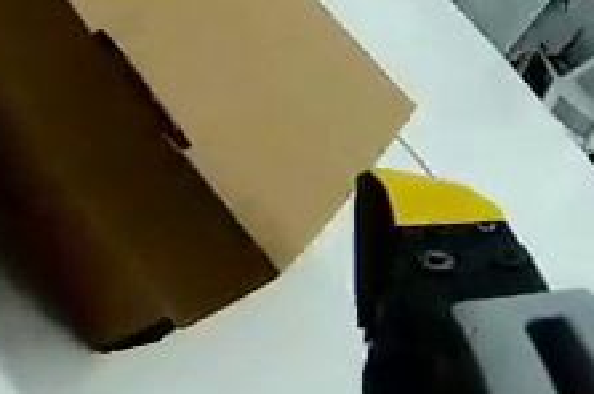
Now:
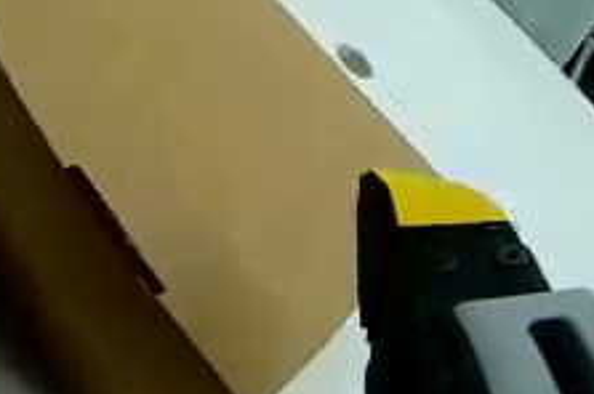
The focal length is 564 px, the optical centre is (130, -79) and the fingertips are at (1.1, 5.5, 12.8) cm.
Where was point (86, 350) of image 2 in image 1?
[96, 251]
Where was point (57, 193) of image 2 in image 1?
[81, 72]
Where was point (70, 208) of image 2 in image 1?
[95, 76]
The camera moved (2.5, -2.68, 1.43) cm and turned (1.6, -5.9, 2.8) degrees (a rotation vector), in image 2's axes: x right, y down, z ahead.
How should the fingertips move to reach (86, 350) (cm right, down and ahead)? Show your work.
Same point in image 1: (96, 251)
Lens distortion: too large to triangulate
Depth by eye ≈ 13.4 cm
Right of the camera ≈ -1.3 cm
Down from the camera ≈ 13.0 cm
From the fingertips = (right, down, depth) - fingertips = (-1.3, 13.0, 13.4) - (1.1, 5.5, 12.8) = (-2.4, 7.5, 0.6) cm
Is that point where the fingertips would close? no
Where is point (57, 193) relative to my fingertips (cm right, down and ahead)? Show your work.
Same point in image 1: (81, 72)
Lens distortion: too large to triangulate
Depth by eye ≈ 13.7 cm
Right of the camera ≈ -1.9 cm
Down from the camera ≈ 7.2 cm
From the fingertips = (right, down, depth) - fingertips = (-1.9, 7.2, 13.7) - (1.1, 5.5, 12.8) = (-3.0, 1.7, 0.9) cm
Is that point where the fingertips would close? maybe
